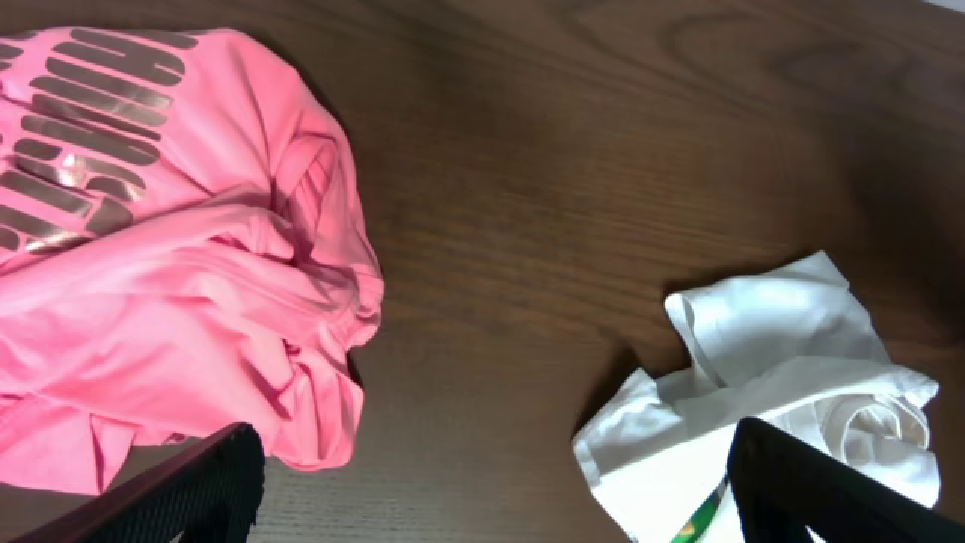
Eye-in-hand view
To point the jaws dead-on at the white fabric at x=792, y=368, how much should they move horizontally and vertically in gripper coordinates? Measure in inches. 8.2 inches right, then 5.2 inches down
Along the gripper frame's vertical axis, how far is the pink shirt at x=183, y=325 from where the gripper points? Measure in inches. 2.3 inches down
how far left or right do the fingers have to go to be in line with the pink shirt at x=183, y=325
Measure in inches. 5.9 inches left
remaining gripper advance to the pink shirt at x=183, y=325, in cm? 13.6 centimeters
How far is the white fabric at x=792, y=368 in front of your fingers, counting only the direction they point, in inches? 7.8 inches
